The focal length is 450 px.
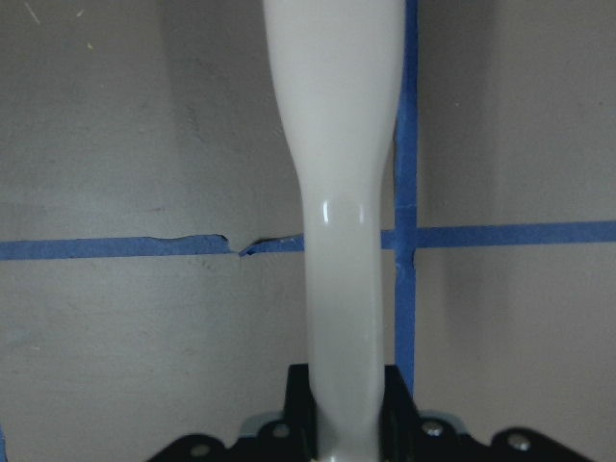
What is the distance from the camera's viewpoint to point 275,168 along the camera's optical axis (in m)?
0.20

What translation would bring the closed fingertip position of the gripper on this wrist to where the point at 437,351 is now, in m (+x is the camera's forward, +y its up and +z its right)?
(0.064, -0.002, 0.052)

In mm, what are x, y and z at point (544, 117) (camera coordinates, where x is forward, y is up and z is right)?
(187, 48, 99)

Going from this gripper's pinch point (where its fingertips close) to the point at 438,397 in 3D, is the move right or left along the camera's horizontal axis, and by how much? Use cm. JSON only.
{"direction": "right", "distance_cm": 5.5}

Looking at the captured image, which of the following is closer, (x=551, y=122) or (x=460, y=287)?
(x=551, y=122)

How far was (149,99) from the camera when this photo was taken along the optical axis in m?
0.20

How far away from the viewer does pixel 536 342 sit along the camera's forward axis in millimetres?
219

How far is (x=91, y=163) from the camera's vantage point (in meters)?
0.21

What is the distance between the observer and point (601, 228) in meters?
0.20

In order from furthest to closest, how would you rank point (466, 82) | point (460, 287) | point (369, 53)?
1. point (460, 287)
2. point (466, 82)
3. point (369, 53)

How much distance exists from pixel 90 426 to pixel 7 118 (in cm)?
17.3

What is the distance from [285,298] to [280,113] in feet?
0.36

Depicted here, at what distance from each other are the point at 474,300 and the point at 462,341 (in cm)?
2.3

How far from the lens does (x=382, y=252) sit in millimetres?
210

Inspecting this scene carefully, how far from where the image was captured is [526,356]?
8.75 inches

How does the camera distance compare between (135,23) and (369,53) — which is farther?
(135,23)

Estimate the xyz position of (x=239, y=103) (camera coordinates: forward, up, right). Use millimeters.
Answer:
(194, 56, -30)

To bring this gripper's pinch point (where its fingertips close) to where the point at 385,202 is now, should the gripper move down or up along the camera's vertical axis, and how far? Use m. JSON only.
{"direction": "up", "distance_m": 0.071}

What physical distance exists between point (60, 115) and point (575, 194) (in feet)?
0.76

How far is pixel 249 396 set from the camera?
0.24 metres

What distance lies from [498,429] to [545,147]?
0.15 metres

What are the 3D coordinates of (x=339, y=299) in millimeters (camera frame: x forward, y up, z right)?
(130, -20, 9)

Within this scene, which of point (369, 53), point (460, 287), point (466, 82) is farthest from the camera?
point (460, 287)

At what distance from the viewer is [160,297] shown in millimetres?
227

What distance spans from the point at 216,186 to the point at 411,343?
12.3 centimetres

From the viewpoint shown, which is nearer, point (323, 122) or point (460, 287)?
point (323, 122)

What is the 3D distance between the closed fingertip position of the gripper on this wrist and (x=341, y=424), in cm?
2.7
